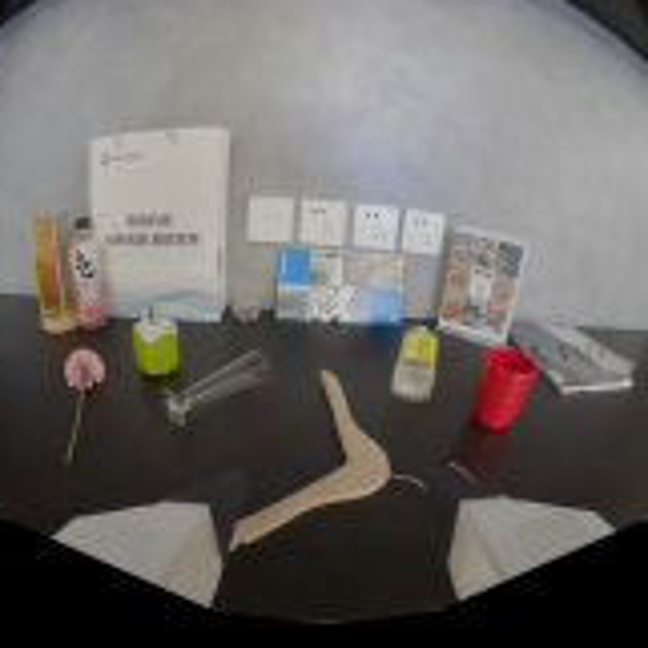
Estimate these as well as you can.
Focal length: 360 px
What depth does the camera see the thin green stem located at (x=78, y=420) at? Use centimeters. Answer in a sentence.

The distance between the lens and the thin green stem located at (x=78, y=420) is 33.6cm.

what is distance of the printed label located at (x=82, y=275) to the camera
Use centimeters. Answer in a sentence.

Seen from the camera, the printed label located at (x=82, y=275) lies at a depth of 50.5cm.

What's the length of the vector from the thin green stem located at (x=78, y=420) to point (x=521, y=311)? Use centimeters. Answer in a sentence.

As the crow flies, the thin green stem located at (x=78, y=420) to point (x=521, y=311) is 87.5cm.

What's the range from the camera to the flat booklet located at (x=569, y=356)? Use centimeters. Answer in a sentence.

In this image, the depth of the flat booklet located at (x=569, y=356) is roughly 58.3cm.

Distance of the pale grey wall located at (x=380, y=78) from the lens? Use centimeters. Answer in a sentence.

The distance from the camera to the pale grey wall located at (x=380, y=78) is 54.6cm.

I need to know which of the dark tabletop located at (x=279, y=460) and the printed picture card located at (x=480, y=283) is farther from the camera. Answer in a sentence.

Of the dark tabletop located at (x=279, y=460) and the printed picture card located at (x=480, y=283), the one farther from the camera is the printed picture card.

If you measured straight from the dark tabletop located at (x=279, y=460) to the red plastic cup located at (x=505, y=388) with a ruler, what would you get? Use centimeters. Answer in a sentence.

The direct distance between the dark tabletop located at (x=279, y=460) and the red plastic cup located at (x=505, y=388) works out to 27.0cm.

Which one is deeper in the image, the red plastic cup located at (x=505, y=388) or the white cap located at (x=158, y=324)? Answer in a sentence.

Of the pair the white cap located at (x=158, y=324) and the red plastic cup located at (x=505, y=388), the one farther out is the white cap.

